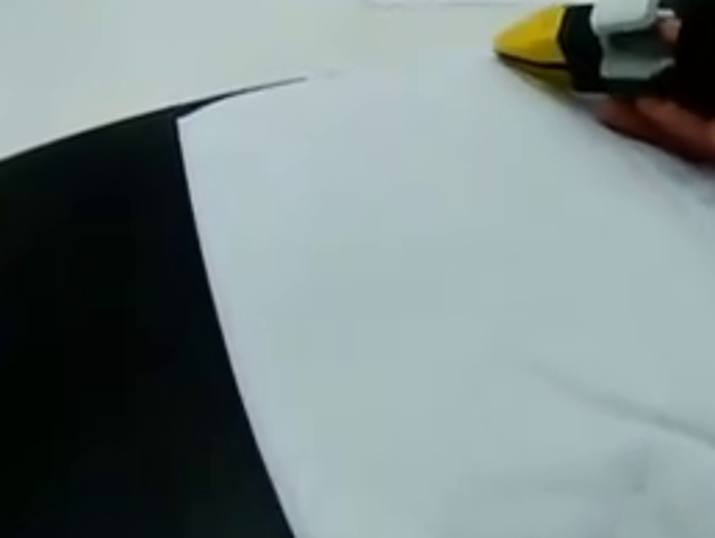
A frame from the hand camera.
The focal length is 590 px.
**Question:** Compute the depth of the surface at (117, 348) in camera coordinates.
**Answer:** 6.8 inches.

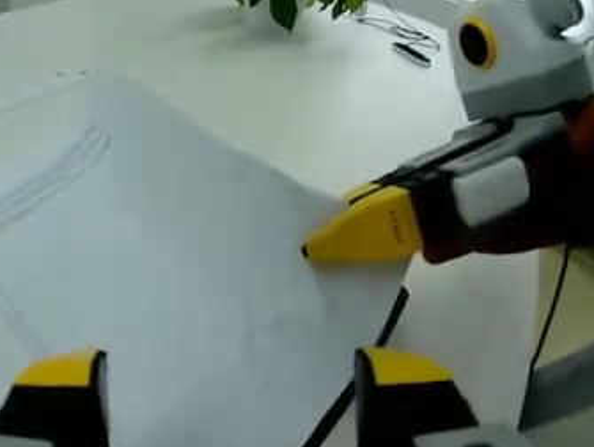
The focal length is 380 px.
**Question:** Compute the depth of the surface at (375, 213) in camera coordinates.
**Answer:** 5.9 inches.

